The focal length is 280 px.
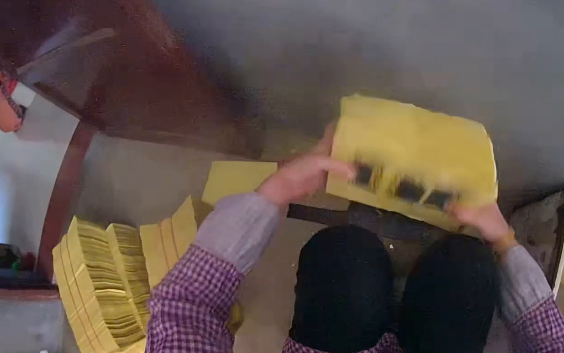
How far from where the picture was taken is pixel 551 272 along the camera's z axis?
0.343 m

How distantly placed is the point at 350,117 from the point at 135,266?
85.8 centimetres

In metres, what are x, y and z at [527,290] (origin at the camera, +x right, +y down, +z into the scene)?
(0.328, 0.146, 0.247)

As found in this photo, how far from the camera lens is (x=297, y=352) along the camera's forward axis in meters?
0.324

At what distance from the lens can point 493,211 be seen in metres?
0.299

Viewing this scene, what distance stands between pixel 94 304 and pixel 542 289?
1.012m

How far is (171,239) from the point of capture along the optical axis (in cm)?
75.7

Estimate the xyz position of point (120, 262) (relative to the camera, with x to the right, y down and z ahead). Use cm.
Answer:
(-54.1, 25.6, 78.6)

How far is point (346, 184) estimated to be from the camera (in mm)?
395

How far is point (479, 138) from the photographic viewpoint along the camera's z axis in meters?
0.305

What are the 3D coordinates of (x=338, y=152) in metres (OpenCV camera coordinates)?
(0.071, -0.031, 0.353)

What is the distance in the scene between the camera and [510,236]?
0.295 m

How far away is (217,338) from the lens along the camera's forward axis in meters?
0.281

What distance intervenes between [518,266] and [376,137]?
267mm

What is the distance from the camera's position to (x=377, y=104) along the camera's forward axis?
33.3 centimetres
